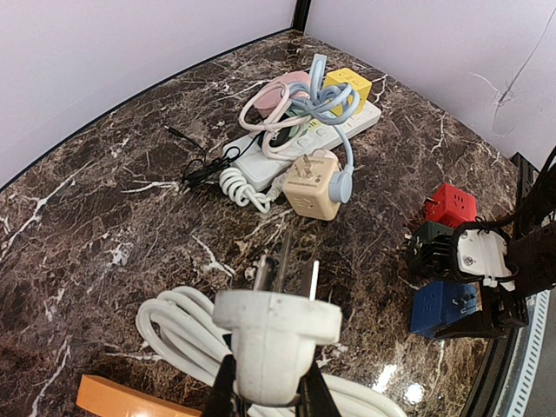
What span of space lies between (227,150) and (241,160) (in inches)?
0.94

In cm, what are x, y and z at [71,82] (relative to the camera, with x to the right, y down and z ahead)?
(-32.7, -20.9, 38.4)

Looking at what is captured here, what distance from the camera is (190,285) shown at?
32.0 centimetres

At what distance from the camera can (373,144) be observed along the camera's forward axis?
49.5 cm

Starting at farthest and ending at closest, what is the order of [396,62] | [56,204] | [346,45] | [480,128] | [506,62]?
[346,45] > [396,62] > [480,128] > [506,62] > [56,204]

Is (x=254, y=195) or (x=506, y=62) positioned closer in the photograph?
(x=254, y=195)

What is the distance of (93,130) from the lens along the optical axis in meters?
0.43

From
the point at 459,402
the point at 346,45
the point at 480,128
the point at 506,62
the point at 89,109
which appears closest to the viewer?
the point at 459,402

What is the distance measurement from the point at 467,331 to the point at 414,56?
2.283ft

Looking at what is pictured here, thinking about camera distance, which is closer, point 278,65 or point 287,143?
point 287,143

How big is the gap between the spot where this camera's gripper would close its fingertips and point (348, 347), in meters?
0.25

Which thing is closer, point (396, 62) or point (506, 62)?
point (506, 62)

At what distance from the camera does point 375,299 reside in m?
0.34

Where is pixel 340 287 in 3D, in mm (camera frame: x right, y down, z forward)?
(83, 93, 342)

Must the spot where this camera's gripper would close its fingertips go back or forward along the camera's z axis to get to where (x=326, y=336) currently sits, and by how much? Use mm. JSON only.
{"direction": "back", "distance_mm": 29}

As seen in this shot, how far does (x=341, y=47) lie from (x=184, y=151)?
24.62 inches

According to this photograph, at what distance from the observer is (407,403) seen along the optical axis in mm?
268

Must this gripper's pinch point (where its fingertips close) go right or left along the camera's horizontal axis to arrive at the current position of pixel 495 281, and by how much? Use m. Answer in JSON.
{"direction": "right", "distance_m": 0.196}

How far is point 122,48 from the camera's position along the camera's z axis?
0.43m

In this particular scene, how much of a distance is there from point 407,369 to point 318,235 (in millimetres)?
203

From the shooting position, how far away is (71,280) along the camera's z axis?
29.6 centimetres

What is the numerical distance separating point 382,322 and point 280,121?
0.916 feet

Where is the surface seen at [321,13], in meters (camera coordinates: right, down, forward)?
(0.148, -0.577, 0.740)

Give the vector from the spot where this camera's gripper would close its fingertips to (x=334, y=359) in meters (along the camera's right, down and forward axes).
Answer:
(0.067, 0.109, 0.201)

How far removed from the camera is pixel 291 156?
1.304 ft

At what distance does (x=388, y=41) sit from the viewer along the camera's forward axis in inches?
26.33

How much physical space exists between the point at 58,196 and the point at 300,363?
0.43 m
